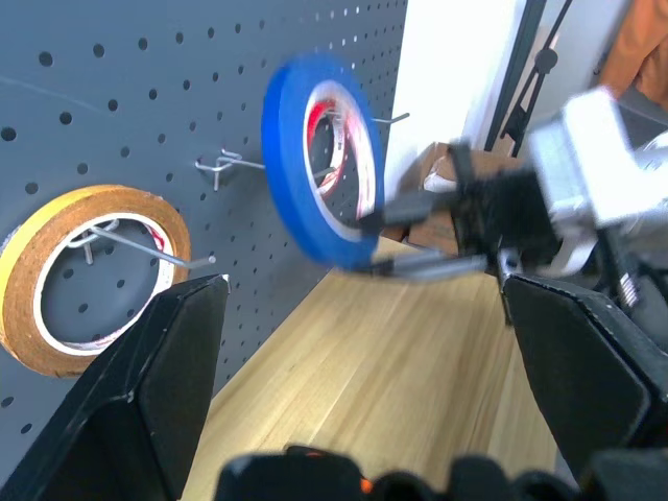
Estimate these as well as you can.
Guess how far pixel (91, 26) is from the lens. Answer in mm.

Somewhere near 183 mm.

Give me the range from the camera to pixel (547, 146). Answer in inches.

I'd say 5.8 in.

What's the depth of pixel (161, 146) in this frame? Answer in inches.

I'd say 9.3 in.

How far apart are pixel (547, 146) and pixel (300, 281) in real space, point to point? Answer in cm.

Close to 34.1 cm.

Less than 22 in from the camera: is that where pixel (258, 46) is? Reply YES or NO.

YES

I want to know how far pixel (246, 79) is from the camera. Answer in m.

0.281 m, roughly.

